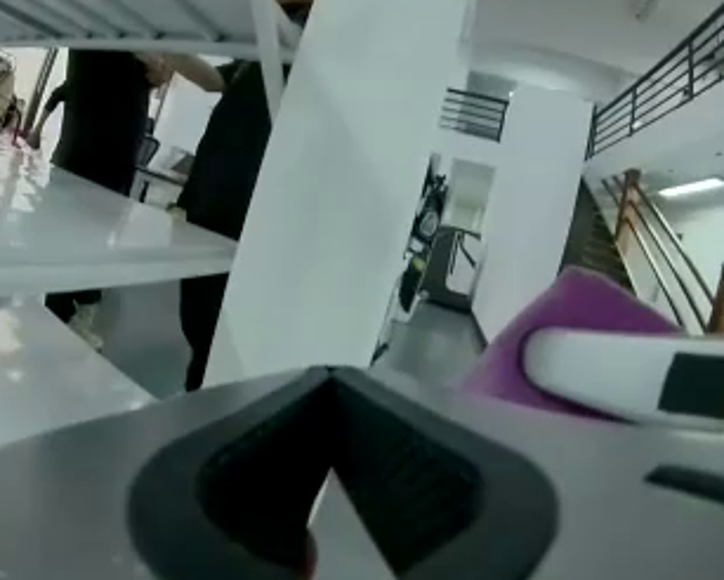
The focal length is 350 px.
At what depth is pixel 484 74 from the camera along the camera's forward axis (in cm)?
515.5

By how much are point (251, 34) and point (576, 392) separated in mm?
762

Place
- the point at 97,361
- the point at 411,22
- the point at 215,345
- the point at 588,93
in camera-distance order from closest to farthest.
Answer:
1. the point at 411,22
2. the point at 215,345
3. the point at 97,361
4. the point at 588,93

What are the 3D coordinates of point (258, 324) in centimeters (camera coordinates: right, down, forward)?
(-14.9, 5.3, 51.5)

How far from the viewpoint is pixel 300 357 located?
509 mm

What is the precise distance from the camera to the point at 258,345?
1.706 ft

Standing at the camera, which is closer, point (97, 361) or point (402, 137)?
point (402, 137)

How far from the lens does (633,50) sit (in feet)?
13.658

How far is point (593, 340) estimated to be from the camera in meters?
0.120

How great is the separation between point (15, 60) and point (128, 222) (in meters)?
4.747

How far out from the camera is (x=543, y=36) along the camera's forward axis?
14.645ft

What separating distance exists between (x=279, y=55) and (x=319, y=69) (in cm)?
8.3

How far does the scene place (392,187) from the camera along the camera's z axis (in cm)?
45.2

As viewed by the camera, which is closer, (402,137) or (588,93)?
(402,137)

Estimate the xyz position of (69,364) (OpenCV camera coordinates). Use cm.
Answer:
(-67.0, 21.2, 70.3)

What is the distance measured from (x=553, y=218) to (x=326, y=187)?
8.246ft

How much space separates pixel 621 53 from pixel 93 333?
7304 mm

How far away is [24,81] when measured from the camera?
2696mm

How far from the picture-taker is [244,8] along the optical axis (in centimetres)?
45.8

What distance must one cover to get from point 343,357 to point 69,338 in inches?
30.90

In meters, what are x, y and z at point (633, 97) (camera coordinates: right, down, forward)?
(3.969, -2.473, 3.918)

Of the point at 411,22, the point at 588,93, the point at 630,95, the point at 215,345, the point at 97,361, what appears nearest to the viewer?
the point at 411,22
